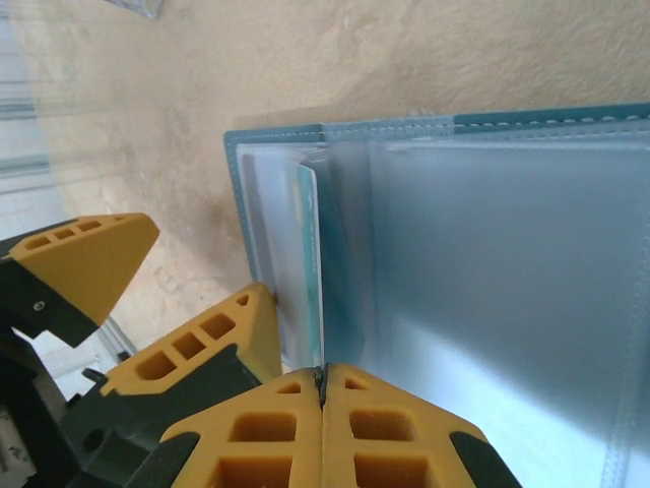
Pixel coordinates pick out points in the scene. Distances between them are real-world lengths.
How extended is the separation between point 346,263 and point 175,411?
2.56 inches

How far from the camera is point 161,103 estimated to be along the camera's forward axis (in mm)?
211

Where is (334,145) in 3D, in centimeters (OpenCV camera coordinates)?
(0.4, -2.9, 12.2)

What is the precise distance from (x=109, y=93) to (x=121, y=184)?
0.068 metres

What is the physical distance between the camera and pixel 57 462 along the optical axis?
12.7 cm

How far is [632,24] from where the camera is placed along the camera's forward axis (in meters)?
0.067

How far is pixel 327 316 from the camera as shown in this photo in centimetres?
13.1

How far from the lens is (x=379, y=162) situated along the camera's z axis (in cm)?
11.2

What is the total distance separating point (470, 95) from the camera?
0.294ft

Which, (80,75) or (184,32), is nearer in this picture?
(184,32)

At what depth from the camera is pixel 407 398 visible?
2.92 inches

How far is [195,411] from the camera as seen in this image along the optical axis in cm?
11.4

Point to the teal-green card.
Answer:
(309, 254)

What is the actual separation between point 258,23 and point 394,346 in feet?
0.385

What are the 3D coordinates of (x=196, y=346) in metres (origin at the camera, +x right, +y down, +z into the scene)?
(-0.042, 0.035, 0.132)

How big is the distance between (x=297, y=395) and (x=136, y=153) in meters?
0.234

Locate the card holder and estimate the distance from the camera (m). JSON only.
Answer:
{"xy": [279, 135], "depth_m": 0.144}

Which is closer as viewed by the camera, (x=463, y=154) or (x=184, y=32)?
(x=463, y=154)
